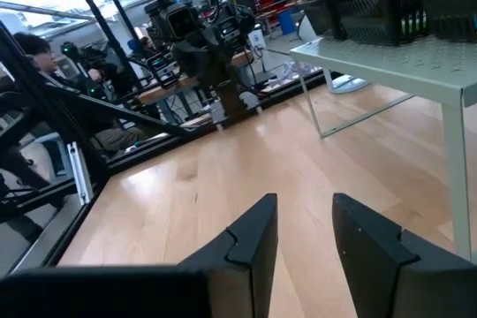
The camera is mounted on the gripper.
<question>In the wrist view, how should the gripper be shifted to sit in line with the small black basket at 322,14? Answer in a sentence.</question>
<answer>To line the gripper up with the small black basket at 322,14, it should move 4.0 centimetres to the right and 9.8 centimetres up.</answer>
<question>Forward gap along the gripper's pointing direction between gripper tips and the small black basket at 322,14? Answer in a sentence.</question>
<answer>The small black basket at 322,14 lies ahead of the gripper tips, along the gripper axis, by 30.2 centimetres.</answer>
